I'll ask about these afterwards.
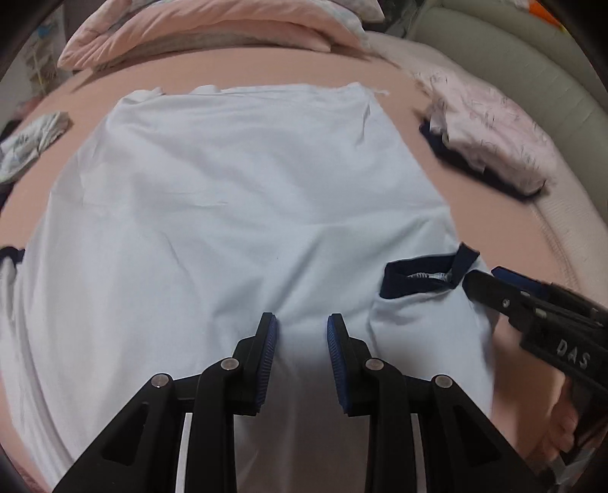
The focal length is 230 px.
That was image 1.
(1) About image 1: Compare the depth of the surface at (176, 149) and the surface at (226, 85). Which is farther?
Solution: surface at (226, 85)
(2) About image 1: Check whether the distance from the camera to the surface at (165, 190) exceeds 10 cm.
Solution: Yep.
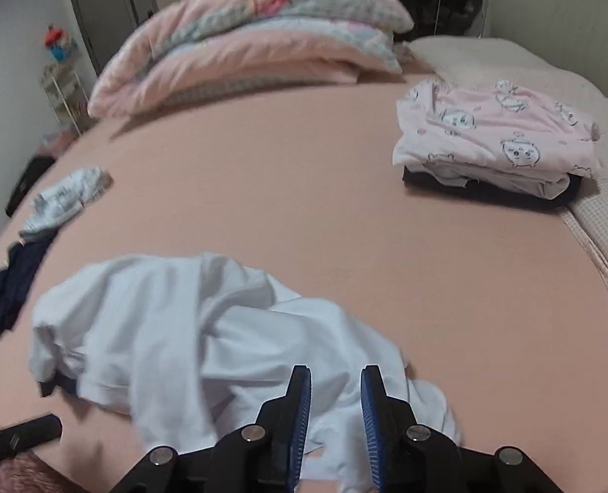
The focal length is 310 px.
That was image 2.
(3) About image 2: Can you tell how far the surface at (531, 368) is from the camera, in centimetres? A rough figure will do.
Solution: 18
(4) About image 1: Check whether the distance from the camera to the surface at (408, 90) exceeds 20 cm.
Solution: Yep.
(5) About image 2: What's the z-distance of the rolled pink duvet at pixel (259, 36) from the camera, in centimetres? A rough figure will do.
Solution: 59
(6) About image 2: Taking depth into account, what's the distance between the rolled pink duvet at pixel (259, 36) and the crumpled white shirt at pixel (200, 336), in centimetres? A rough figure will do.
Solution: 69
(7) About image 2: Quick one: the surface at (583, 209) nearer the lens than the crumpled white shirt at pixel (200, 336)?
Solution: Nope.
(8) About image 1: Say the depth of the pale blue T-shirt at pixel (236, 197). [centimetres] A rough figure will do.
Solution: 15
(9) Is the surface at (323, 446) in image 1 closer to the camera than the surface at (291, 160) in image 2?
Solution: Yep.
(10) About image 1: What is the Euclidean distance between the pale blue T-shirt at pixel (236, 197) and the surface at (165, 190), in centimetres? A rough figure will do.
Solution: 6
